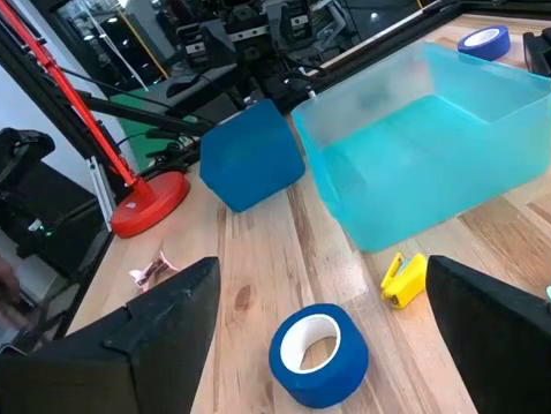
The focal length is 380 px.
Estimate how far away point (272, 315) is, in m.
0.316
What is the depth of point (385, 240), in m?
0.313
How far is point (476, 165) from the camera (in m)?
0.286
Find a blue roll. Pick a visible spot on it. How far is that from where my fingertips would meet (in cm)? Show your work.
Where the fingertips would meet: at (329, 270), depth ≈ 10.9 cm
Blue roll: at (322, 385), depth ≈ 22.5 cm
Ahead = object depth − fingertip depth = 22.5 − 10.9 = 11.6 cm
Right of the fingertips ≈ 0.7 cm
Down from the fingertips ≈ 8.9 cm
Straight-line distance = √(ahead² + right² + down²) = √(11.6² + 0.7² + 8.9²) = 14.6 cm
